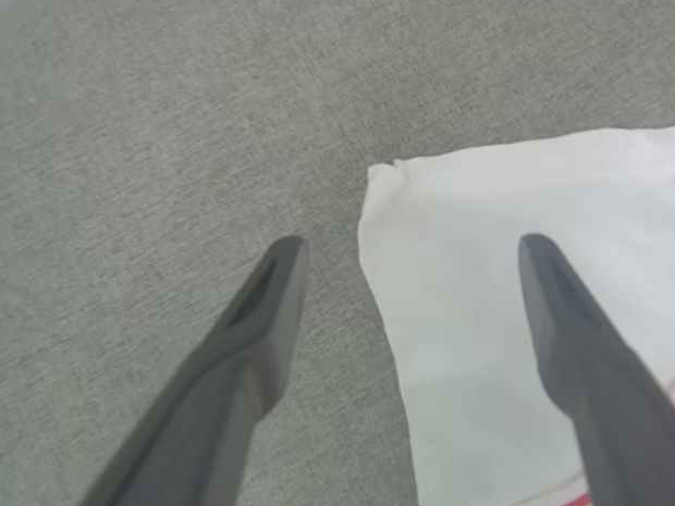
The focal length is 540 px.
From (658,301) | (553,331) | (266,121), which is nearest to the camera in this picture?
(553,331)

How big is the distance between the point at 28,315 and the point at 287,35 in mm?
136

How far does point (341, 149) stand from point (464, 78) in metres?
0.05

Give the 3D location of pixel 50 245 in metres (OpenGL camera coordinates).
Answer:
(-0.101, 0.003, -0.209)

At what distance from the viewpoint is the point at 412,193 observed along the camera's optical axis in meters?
0.18

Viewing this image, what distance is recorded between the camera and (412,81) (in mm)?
188

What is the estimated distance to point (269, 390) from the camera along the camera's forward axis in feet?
0.30

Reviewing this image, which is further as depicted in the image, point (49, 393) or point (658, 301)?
point (49, 393)

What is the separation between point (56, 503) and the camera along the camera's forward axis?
0.19 metres

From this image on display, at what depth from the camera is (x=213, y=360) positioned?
0.08 metres

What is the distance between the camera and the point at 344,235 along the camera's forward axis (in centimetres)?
18.6

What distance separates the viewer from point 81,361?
0.20 metres

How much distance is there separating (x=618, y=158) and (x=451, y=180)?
0.190ft

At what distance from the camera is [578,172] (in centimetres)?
16.9

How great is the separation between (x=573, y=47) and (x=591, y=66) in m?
0.01

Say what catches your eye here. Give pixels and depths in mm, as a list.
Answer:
- white sleeve (663, 198): 161 mm

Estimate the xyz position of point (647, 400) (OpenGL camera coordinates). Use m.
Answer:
(0.039, -0.019, -0.063)

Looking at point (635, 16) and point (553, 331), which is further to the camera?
point (635, 16)
